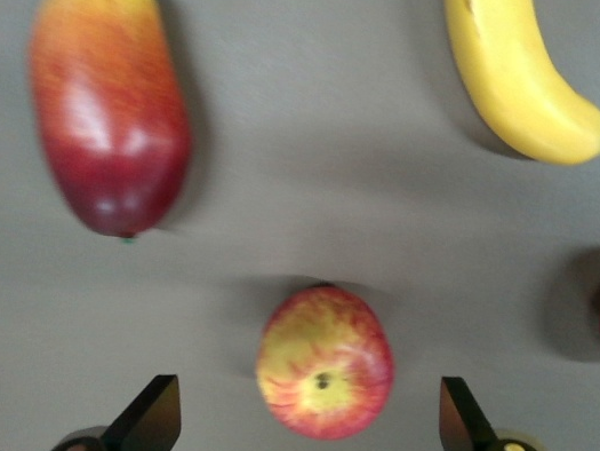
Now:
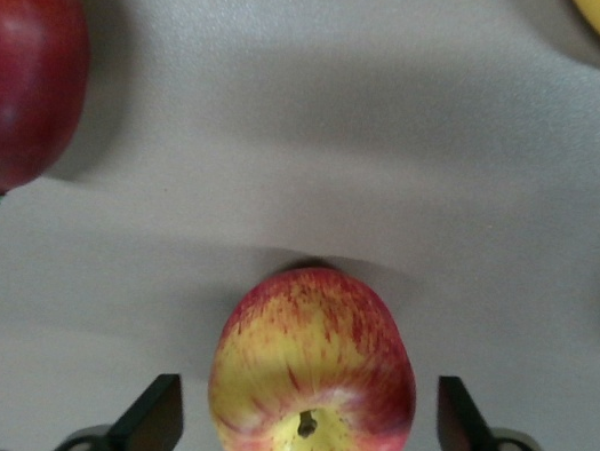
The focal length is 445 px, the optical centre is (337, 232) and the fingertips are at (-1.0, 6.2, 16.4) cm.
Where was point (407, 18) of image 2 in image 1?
[384, 110]
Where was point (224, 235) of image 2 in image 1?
[265, 265]
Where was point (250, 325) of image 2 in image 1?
[286, 319]
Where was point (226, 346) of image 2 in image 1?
[269, 334]
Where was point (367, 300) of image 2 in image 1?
[360, 305]
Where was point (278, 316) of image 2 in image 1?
[304, 312]
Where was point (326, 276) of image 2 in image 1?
[333, 291]
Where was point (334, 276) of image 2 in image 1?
[338, 291]
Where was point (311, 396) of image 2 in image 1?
[326, 359]
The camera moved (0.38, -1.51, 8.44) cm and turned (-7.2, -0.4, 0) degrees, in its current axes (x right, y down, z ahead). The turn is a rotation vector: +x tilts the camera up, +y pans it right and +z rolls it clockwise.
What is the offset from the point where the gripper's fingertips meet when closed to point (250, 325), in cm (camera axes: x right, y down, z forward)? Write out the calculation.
Same point in image 1: (286, 319)
Lens distortion: small
Corrected for the turn = (286, 319) rotated by (7.2, 0.4, 0) degrees = (290, 262)
Shift in y = 262 - 325 = -63 px
Pixels from centre = 262 - 232 = 30 px
Depth = (focal length * move down - pixels from centre * move ahead) / shift = (445 * (-1.51) - 30 * 8.44) / (-63) = (-671.95 - 253.2) / (-63) = -925.15 / (-63) = 14.7 cm
Right of the camera = (x - centre x) * depth / focal length = (250 - 337) * 14.7 / 445 = -2.9 cm
Down from the camera = (y - centre y) * depth / focal length = (325 - 232) * 14.7 / 445 = 3.1 cm
From the fingertips = (right, down, depth) - fingertips = (-2.9, 3.1, 14.7) - (-1.0, 6.2, 16.4) = (-1.9, -3.1, -1.7) cm
Between the fingers? no
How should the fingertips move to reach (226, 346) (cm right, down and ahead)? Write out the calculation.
Same point in image 1: (269, 334)
Lens distortion: small
Corrected for the turn = (269, 334) rotated by (7.2, 0.4, 0) degrees = (274, 276)
Shift in y = 276 - 346 = -70 px
Pixels from centre = 276 - 232 = 44 px
Depth = (focal length * move down - pixels from centre * move ahead) / shift = (445 * (-1.51) - 44 * 8.44) / (-70) = (-671.95 - 371.36) / (-70) = -1043.31 / (-70) = 14.9 cm
Right of the camera = (x - centre x) * depth / focal length = (226 - 337) * 14.9 / 445 = -3.7 cm
Down from the camera = (y - centre y) * depth / focal length = (346 - 232) * 14.9 / 445 = 3.8 cm
From the fingertips = (right, down, depth) - fingertips = (-3.7, 3.8, 14.9) - (-1.0, 6.2, 16.4) = (-2.7, -2.4, -1.5) cm
Between the fingers? no
